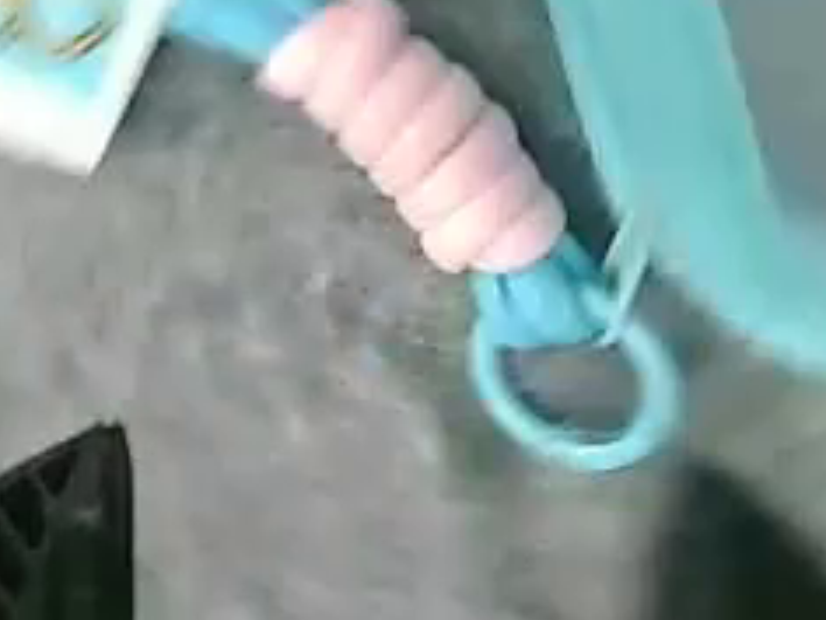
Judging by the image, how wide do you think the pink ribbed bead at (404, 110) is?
1.5 centimeters
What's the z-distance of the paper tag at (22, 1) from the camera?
17.7 centimeters
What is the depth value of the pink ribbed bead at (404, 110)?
17.2 centimeters
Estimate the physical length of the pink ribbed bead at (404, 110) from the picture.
3.7 centimeters
